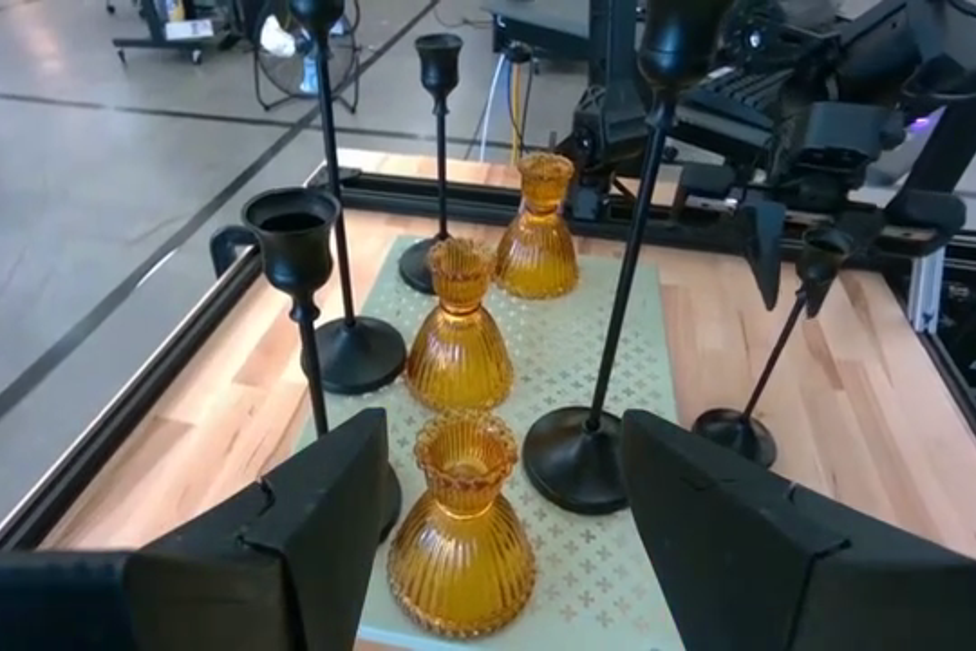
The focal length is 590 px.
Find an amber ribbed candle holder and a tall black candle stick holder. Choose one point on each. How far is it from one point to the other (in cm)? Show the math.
Amber ribbed candle holder: pixel (461, 563), depth: about 26.9 cm
Tall black candle stick holder: pixel (293, 214), depth: about 20.2 cm
Difference across the image: about 15.9 cm
Depth difference = 26.9 - 20.2 = 6.7 cm
Straight-line distance = sqrt(difference across the image^2 + depth difference^2) = sqrt(15.9^2 + 6.7^2) = 17.3 cm
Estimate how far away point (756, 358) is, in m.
0.584
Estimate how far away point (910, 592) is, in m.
0.047
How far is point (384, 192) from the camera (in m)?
0.825
